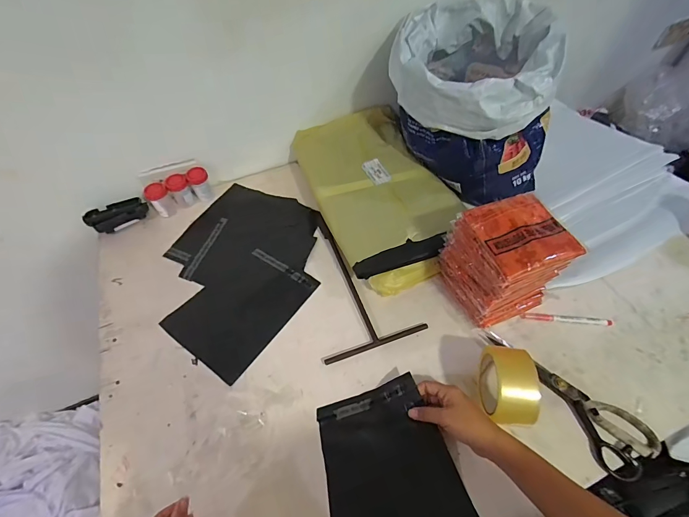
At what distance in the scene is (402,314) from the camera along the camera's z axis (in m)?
0.611

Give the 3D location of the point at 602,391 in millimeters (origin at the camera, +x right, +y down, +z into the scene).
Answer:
(390, 201, 524)

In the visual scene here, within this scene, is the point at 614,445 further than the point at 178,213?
No

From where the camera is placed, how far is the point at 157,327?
60.6 cm

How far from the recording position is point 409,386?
0.522 meters

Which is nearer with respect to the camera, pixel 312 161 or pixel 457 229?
pixel 457 229

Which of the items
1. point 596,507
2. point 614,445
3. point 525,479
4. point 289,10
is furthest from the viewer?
point 289,10

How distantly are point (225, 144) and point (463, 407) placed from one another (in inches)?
27.26

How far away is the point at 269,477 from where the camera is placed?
1.539 ft

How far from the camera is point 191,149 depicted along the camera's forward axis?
2.519 ft

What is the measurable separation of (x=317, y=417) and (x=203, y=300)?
0.992ft

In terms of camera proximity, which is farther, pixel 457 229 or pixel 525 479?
pixel 457 229

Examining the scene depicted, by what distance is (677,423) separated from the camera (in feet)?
1.628

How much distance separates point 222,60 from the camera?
68.3 centimetres

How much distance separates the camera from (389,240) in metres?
0.632

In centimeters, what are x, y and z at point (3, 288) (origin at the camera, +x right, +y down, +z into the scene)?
(-112.1, 9.9, 114.0)

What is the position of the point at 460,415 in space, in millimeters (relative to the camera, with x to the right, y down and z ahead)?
(152, 206, 453)

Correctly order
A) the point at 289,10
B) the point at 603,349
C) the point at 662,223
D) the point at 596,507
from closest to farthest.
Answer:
the point at 596,507 → the point at 603,349 → the point at 289,10 → the point at 662,223

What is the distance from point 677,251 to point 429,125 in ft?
1.828

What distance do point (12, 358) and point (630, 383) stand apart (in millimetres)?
1736

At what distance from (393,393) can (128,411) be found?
0.405 meters

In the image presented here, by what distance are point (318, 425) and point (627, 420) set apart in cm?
44.2

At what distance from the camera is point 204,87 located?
0.705m
